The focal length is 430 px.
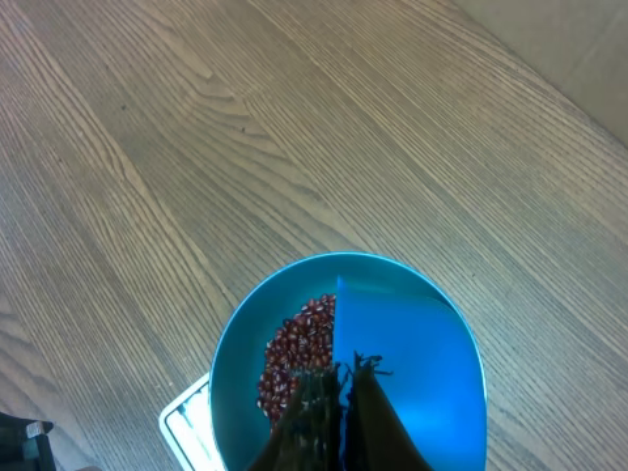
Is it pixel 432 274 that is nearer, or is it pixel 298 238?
pixel 432 274

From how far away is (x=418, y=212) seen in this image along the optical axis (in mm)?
387

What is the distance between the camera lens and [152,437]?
0.359 metres

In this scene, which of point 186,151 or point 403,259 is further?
point 186,151

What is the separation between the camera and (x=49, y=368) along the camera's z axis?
38.8 cm

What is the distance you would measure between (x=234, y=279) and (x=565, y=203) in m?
0.311

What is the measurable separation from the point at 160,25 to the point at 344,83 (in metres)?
0.225

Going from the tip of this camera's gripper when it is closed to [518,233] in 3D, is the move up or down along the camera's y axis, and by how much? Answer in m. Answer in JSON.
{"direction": "up", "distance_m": 0.036}

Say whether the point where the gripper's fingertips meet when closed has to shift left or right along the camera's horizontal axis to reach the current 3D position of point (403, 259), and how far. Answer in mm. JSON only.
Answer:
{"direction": "right", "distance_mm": 73}

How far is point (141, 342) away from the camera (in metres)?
0.384

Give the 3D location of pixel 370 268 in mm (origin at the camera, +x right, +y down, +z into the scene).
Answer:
(39, 23, 288)

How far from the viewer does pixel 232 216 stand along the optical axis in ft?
1.342

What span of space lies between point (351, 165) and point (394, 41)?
154 mm

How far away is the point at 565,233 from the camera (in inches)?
14.31

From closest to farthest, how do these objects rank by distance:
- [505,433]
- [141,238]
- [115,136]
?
[505,433] → [141,238] → [115,136]

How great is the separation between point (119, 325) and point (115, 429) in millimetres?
86

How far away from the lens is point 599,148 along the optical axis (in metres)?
0.383

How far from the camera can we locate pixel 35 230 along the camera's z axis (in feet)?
1.411

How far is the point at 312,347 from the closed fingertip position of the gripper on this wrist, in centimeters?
22.3

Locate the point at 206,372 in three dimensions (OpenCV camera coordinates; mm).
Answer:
(-91, 116, 369)

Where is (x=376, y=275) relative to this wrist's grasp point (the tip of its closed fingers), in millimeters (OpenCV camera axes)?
(36, -7, 198)

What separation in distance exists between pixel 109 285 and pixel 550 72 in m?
0.471

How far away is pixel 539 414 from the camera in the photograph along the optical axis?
12.77 inches

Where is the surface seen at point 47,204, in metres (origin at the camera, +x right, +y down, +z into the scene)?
(-0.260, -0.030, 0.437)

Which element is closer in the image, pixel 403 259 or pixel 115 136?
pixel 403 259

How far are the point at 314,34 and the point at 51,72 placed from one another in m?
0.292

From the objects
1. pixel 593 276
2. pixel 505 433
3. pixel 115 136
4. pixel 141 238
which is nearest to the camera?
pixel 505 433
